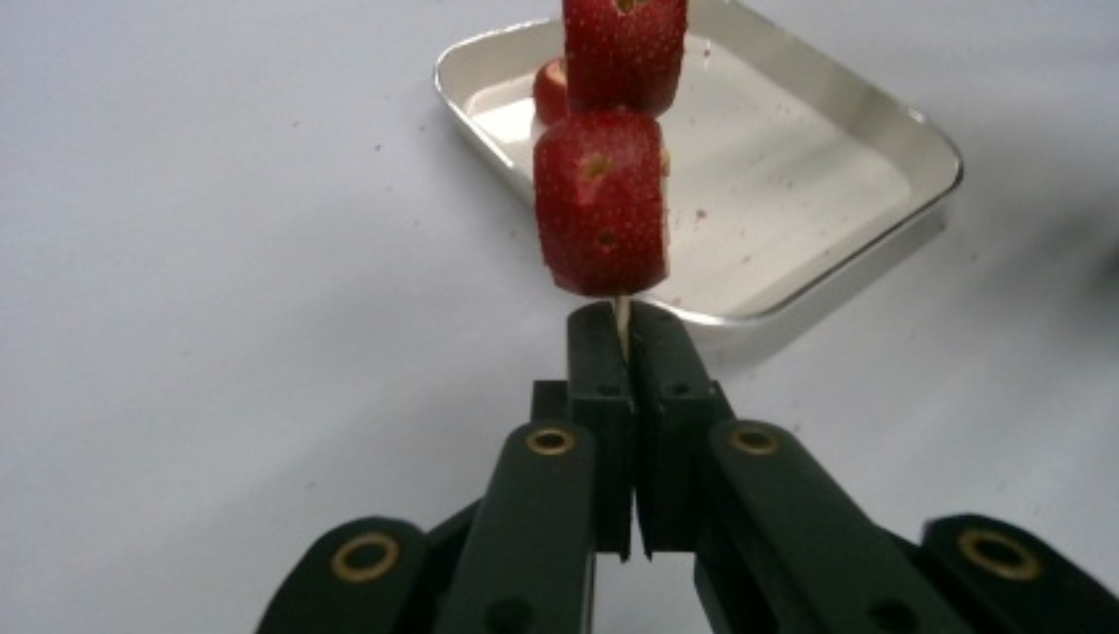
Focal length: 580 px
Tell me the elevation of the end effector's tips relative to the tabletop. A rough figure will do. The drop is 38 millimetres.
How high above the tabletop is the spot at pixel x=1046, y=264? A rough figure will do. It's 0 millimetres up.
